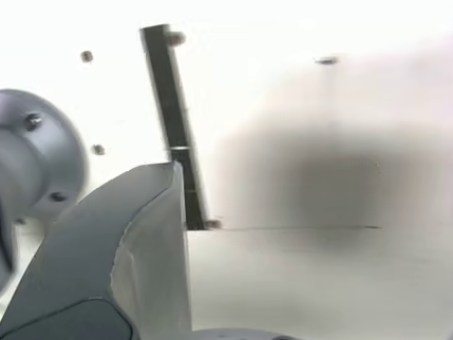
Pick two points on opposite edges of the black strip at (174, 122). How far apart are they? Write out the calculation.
Physical size ≈ 14.7 cm
Edges: (154, 27), (198, 229)
Size in the image = √((198 − 154)² + (229 − 27)²) = 207 px
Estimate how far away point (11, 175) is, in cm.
26.8
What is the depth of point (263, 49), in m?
0.246
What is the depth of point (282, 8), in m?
0.233
